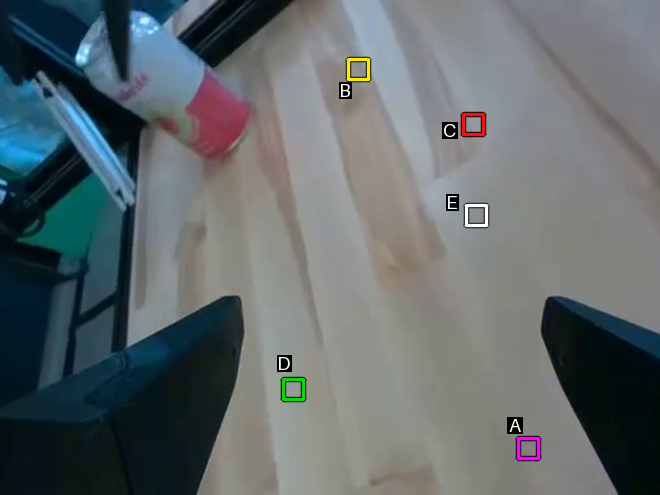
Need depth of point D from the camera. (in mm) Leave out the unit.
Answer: 265
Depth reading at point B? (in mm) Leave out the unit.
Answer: 344
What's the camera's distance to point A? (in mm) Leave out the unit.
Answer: 181
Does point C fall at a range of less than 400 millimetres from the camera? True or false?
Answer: True
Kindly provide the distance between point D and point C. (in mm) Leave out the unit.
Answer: 189
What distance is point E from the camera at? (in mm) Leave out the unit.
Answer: 236
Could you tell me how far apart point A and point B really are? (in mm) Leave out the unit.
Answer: 282
